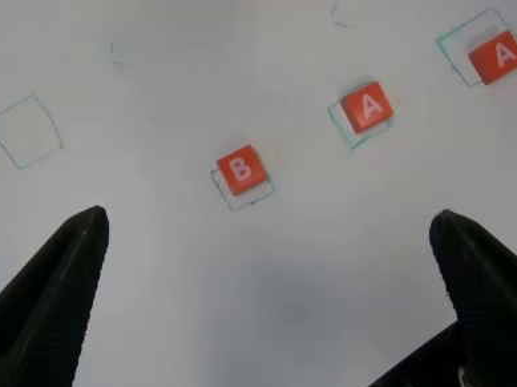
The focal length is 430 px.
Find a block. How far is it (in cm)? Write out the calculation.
Location: (496, 57)
Edge pixels: (487, 41), (507, 73)
Size in the image = √((507 − 487)² + (73 − 41)²) = 38 px
Physical size ≈ 3.0 cm
Depth = focal length × physical size / size in the image = 430 × 3.0 / 38 = 33.9 cm
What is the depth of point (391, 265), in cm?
35.4
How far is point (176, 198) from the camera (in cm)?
35.1
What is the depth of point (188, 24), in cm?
34.9
